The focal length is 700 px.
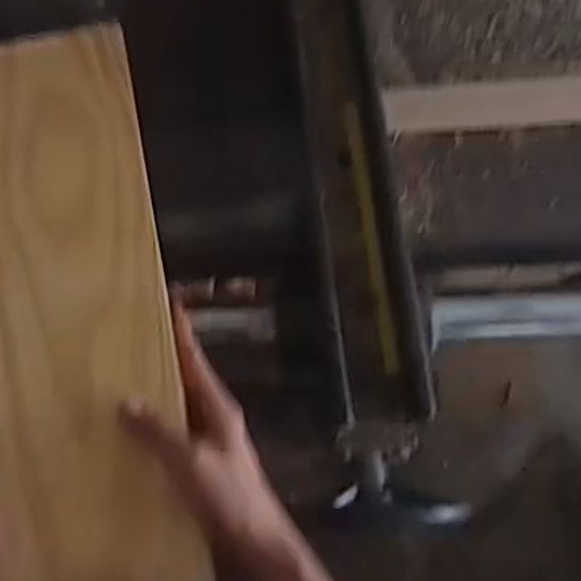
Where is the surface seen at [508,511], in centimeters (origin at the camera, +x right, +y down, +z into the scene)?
(38.5, 38.7, 145.7)

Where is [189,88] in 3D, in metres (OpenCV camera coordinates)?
(-0.093, -0.184, 0.607)

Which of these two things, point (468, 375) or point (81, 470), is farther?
point (468, 375)

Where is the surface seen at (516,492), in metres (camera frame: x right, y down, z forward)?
(0.404, 0.354, 1.461)

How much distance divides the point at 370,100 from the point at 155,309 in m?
0.275

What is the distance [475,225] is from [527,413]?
0.898 metres

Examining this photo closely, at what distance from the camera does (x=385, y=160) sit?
633mm

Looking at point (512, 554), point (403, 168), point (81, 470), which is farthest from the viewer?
point (512, 554)

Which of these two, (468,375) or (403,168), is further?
(468,375)

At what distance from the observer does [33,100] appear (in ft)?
2.002

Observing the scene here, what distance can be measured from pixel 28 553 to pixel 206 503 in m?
0.126

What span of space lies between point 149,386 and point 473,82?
430 millimetres

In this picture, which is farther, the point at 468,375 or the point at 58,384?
the point at 468,375

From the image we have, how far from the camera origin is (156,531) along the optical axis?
1.612 feet

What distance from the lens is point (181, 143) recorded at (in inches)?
24.20

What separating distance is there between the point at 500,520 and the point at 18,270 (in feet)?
3.799

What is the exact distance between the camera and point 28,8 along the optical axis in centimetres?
68.6

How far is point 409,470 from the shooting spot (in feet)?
4.691

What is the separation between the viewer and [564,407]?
57.80 inches

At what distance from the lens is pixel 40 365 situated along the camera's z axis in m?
0.527

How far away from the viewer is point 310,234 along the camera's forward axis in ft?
2.104

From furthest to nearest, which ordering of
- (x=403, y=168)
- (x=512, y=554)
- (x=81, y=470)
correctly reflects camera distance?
(x=512, y=554) → (x=403, y=168) → (x=81, y=470)

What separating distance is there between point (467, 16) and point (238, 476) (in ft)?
1.658
